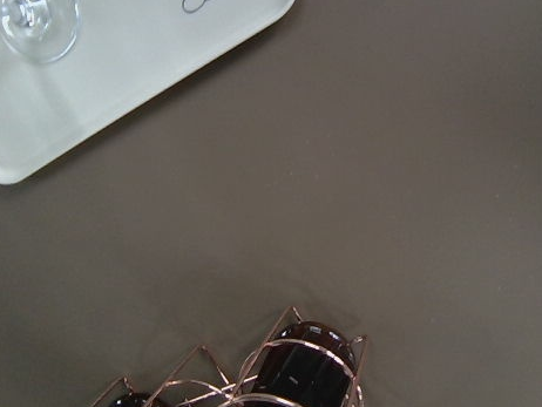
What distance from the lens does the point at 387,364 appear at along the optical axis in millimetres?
416

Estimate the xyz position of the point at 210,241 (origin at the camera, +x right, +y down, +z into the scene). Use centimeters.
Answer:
(-4.6, 2.9, 42.5)

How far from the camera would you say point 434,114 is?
0.350 meters

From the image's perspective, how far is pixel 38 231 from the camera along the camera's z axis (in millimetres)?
466

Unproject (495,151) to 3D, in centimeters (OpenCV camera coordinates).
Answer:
(14.8, -3.4, 34.6)

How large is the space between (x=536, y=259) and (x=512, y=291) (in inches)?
1.13

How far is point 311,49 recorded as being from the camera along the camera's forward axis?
1.177ft

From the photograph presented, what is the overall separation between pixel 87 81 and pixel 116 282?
0.163m

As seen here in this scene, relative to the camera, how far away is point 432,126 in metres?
0.352

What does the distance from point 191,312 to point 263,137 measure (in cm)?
15.9

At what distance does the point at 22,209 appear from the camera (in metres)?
0.462

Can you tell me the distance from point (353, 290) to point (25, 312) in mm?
291

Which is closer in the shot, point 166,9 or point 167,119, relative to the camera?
point 166,9

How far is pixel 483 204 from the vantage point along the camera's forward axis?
14.13 inches

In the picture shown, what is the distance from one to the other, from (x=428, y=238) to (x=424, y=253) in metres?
0.012

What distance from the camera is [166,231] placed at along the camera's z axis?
43.3 centimetres

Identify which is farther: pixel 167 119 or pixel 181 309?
pixel 181 309

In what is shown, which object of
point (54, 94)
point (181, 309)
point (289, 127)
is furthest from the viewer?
point (181, 309)

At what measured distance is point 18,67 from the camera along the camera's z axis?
421mm

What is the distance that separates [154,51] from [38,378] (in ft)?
1.053

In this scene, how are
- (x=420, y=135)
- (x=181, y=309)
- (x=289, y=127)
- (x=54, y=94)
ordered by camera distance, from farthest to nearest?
(x=181, y=309) > (x=54, y=94) > (x=289, y=127) > (x=420, y=135)

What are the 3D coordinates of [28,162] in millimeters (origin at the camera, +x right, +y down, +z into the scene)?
(-190, -33, 441)

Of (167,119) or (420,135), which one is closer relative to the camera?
(420,135)
